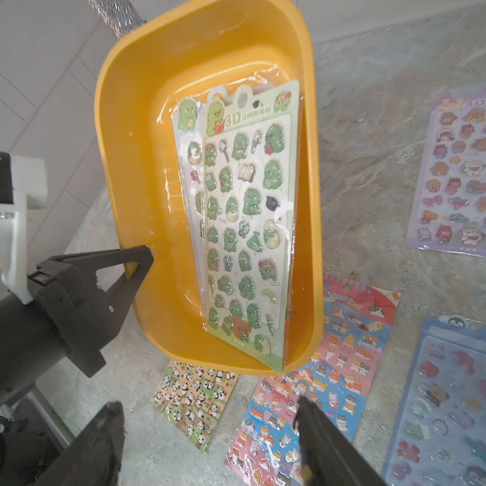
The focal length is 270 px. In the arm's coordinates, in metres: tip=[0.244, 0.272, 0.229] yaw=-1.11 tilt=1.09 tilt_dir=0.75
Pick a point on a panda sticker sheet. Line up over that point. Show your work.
Panda sticker sheet: at (192, 392)
Where the gripper would land: (319, 428)
Offset right in the picture ≈ -0.141 m
Offset up in the picture ≈ 0.037 m
Picture right, in the arm's axes = (cos(yaw), sin(yaw)) = (cos(-1.11), sin(-1.11)) = (0.445, -0.896)
Picture up, in the arm's axes = (-sin(yaw), cos(yaw)) = (0.896, 0.445)
Move = offset right × picture right + offset up × picture up = -0.141 × (0.445, -0.896) + 0.037 × (0.896, 0.445) = (-0.030, 0.143) m
New position = tip + move = (0.244, 0.272) + (-0.030, 0.143) = (0.214, 0.415) m
Distance to move = √((-0.030)² + 0.143²) = 0.146 m
Lined up to begin with (within 0.02 m)? 0.146 ≥ 0.02, so no
